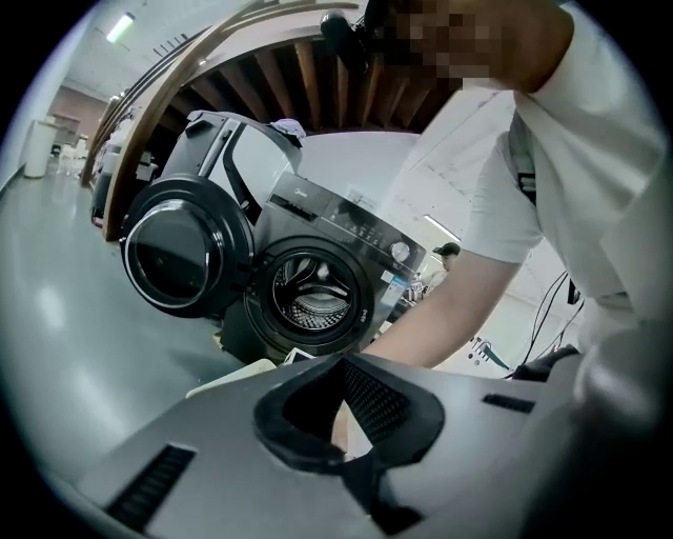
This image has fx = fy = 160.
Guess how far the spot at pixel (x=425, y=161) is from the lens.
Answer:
84.0 in
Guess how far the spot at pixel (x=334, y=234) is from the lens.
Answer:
20.1 in
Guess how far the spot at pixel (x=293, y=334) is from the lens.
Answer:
24.1 in
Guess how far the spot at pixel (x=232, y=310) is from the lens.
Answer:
23.3 in
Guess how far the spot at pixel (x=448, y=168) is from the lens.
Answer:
76.5 in
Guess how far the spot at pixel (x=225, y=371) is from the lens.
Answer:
21.6 in
